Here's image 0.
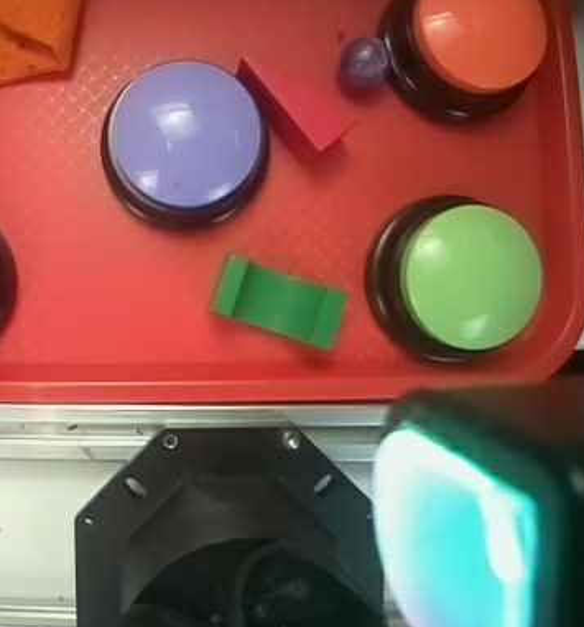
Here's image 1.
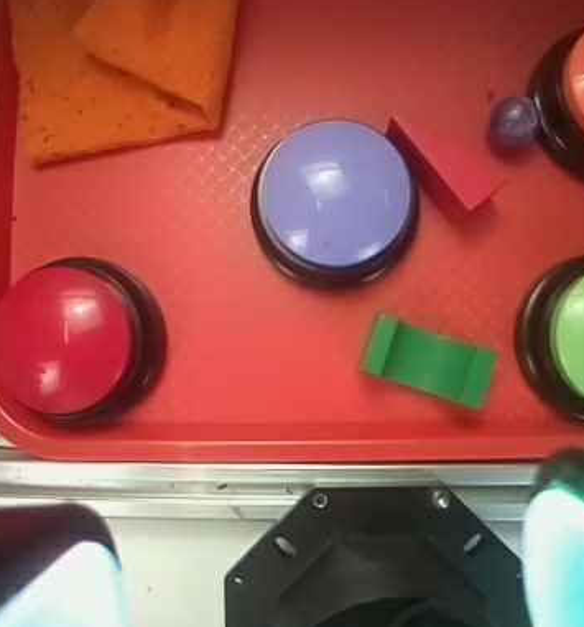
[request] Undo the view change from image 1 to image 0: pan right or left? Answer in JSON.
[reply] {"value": "left"}
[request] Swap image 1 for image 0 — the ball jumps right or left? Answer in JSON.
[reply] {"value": "left"}
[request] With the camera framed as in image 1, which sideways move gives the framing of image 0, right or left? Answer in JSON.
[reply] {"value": "right"}
